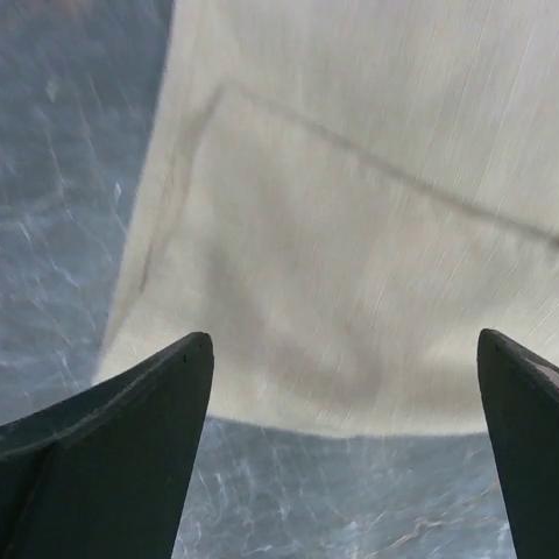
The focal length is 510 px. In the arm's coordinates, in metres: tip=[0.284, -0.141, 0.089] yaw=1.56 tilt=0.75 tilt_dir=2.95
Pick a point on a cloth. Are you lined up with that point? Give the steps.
Cloth: at (415, 189)
Going straight down, the gripper lands at: (316, 299)
Offset right in the image ≈ 0.043 m
Offset up in the image ≈ 0.047 m
Image right, in the arm's axes = (cos(yaw), sin(yaw)) = (cos(1.56), sin(1.56)) = (0.011, 1.000)
Image up, in the arm's axes = (-sin(yaw), cos(yaw)) = (-1.000, 0.011)
Move = offset right × image right + offset up × image up = 0.043 × (0.011, 1.000) + 0.047 × (-1.000, 0.011) = (-0.047, 0.044) m
Target = tip + move = (0.284, -0.141) + (-0.047, 0.044) = (0.237, -0.097) m
Distance to move = √((-0.047)² + 0.044²) = 0.064 m
Lined up (within 0.02 m)? 0.064 ≥ 0.02, so no
